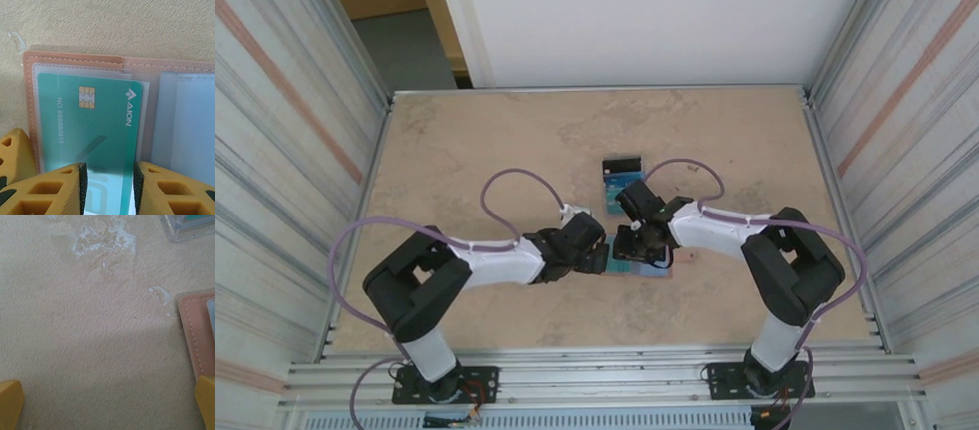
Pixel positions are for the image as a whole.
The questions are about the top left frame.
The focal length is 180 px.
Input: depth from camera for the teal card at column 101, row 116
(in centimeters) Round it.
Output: around 9 cm
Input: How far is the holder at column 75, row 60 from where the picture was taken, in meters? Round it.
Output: around 0.09 m
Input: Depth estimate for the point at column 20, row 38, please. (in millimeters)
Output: around 103 mm
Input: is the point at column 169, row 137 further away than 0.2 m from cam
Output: no
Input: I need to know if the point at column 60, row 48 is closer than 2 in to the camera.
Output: no
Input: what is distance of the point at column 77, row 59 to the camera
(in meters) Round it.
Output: around 0.09 m
